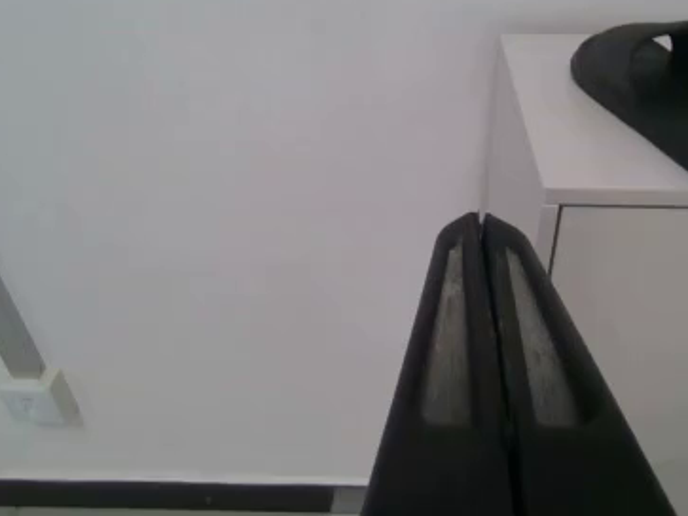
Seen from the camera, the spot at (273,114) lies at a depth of 0.489 metres.
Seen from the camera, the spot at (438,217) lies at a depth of 0.523 metres.
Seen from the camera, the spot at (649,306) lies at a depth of 0.277 metres.
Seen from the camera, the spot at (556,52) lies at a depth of 0.389 metres.
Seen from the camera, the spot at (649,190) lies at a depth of 0.242 metres.
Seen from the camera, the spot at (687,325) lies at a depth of 0.282 metres.
